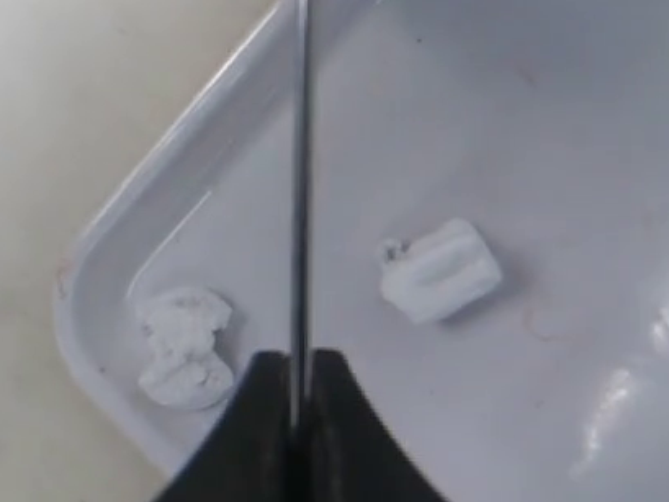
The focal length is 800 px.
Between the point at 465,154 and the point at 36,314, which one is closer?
the point at 465,154

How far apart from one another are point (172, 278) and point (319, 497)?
146mm

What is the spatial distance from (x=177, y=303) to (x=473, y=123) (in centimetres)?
9.2

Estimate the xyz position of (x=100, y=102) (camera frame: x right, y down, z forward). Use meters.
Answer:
(-0.065, -0.042, 0.221)

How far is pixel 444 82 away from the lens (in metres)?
0.202

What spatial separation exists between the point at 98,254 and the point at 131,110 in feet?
0.133

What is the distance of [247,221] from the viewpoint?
21.4 cm

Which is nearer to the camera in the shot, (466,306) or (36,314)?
(466,306)

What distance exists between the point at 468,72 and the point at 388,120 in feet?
0.075

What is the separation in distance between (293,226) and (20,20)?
9.9 cm

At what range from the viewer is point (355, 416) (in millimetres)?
96

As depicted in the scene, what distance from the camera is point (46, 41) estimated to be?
0.222 m

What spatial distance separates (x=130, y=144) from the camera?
22.0 cm

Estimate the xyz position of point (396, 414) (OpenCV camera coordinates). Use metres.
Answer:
(0.016, 0.042, 0.212)

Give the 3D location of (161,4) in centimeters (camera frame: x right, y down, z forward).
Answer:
(-4.7, -6.7, 21.5)

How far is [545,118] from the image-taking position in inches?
7.80

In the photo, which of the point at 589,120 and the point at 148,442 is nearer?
the point at 589,120

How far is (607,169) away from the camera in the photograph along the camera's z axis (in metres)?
0.197

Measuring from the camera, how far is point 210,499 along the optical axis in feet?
0.259

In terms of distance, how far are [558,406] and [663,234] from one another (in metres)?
0.049

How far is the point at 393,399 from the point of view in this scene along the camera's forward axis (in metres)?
0.212
